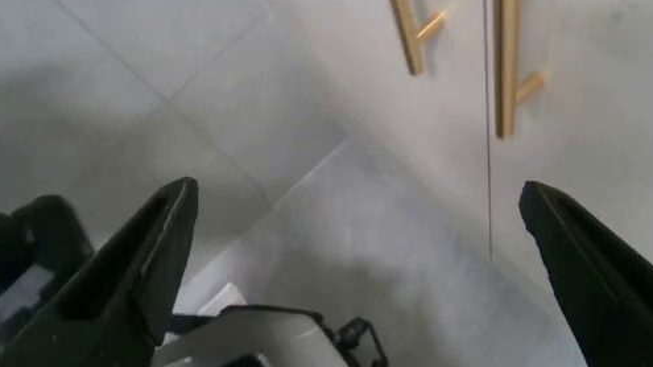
which one closer to camera, the point at (x=276, y=292) or the point at (x=284, y=56)?
=> the point at (x=284, y=56)
What distance separates the point at (x=424, y=255) from the camera?
=> 882 millimetres
Between the point at (x=251, y=218) and the point at (x=69, y=246), which is further from where the shot was taken?
=> the point at (x=251, y=218)
how about the point at (x=249, y=267), is it farther than 2000 millimetres from the camera
Answer yes or no.
=> no
So how far away from us is the point at (x=268, y=280) in this picture?
=> 1088 millimetres
